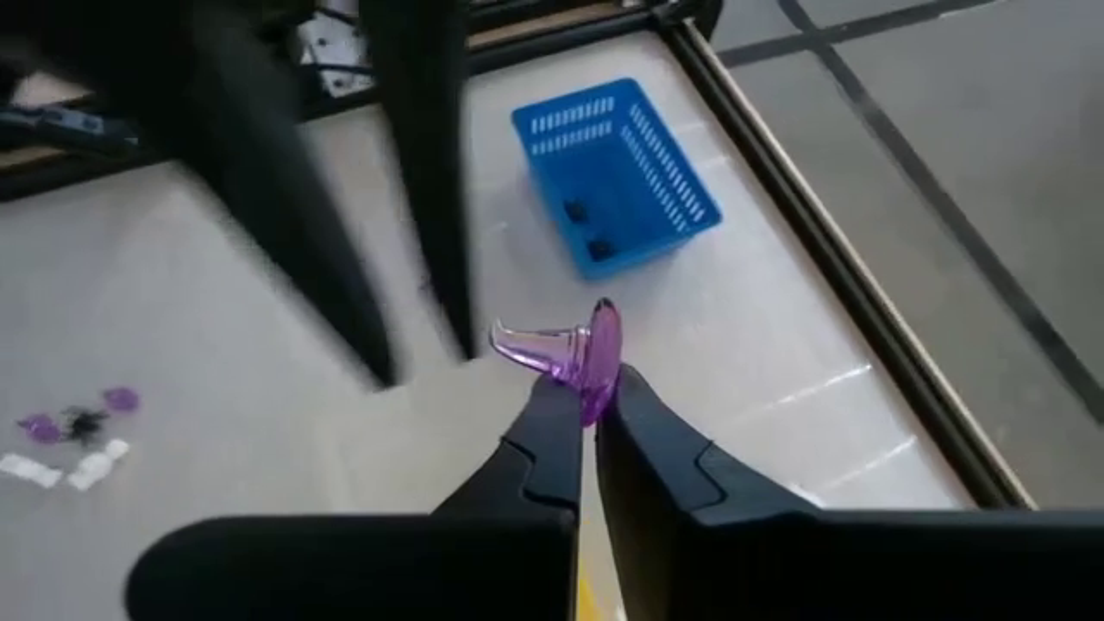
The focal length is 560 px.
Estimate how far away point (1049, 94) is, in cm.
178.1
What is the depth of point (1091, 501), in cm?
127.9
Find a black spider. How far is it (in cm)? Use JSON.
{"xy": [81, 420], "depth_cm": 38.0}
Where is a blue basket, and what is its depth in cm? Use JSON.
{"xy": [630, 206], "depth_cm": 47.7}
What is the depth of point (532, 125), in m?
0.457
